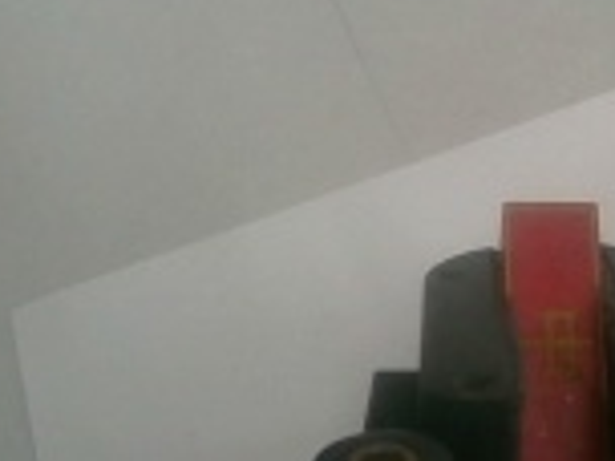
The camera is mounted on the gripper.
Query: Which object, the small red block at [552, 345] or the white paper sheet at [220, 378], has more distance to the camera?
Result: the white paper sheet
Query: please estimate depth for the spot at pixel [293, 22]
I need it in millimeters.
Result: approx. 184 mm
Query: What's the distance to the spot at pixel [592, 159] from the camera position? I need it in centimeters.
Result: approx. 15.4 cm
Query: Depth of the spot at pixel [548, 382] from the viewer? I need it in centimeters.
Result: approx. 8.8 cm
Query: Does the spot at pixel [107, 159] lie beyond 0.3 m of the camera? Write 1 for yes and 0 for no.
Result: 0
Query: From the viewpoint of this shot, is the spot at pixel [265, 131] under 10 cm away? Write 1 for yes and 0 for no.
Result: 0
